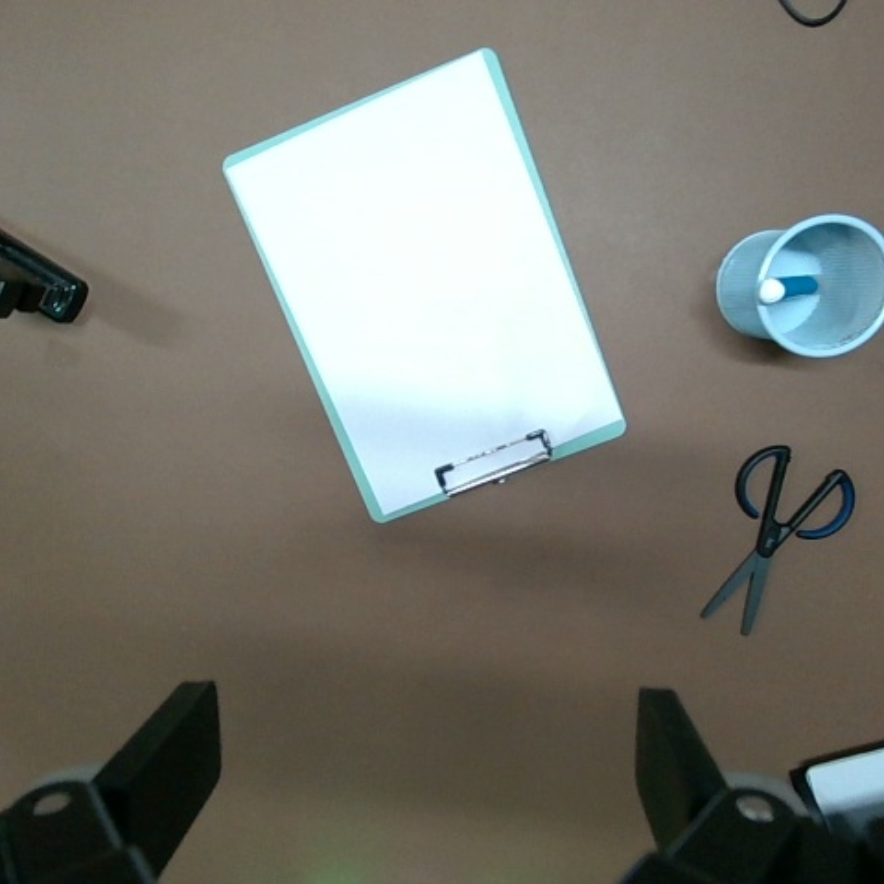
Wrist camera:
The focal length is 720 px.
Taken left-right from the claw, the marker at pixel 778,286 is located 195 millimeters to the right.
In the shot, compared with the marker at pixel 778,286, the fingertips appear lower.
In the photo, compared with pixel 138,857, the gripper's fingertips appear higher.
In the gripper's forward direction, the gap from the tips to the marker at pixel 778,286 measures 285 millimeters.
